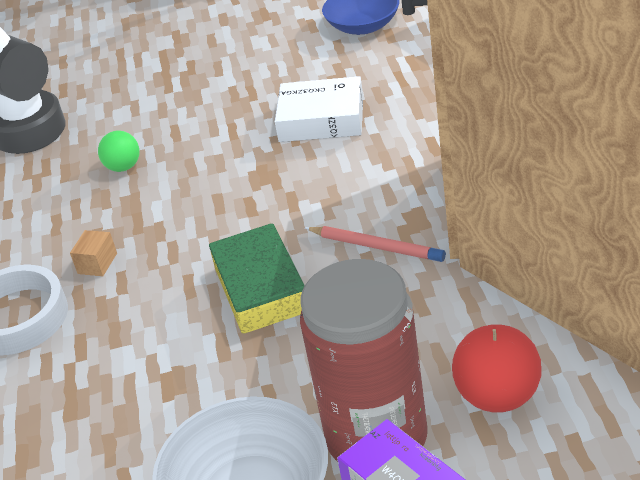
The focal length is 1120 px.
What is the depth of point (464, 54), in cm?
83.1
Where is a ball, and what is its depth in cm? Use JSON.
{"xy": [118, 151], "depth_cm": 114.6}
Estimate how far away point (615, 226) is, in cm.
80.3
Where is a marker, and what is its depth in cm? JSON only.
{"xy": [380, 243], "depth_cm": 101.6}
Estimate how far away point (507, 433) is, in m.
0.84
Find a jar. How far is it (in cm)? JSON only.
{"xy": [362, 352], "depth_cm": 74.4}
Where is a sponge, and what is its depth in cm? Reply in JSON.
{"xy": [258, 277], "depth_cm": 97.0}
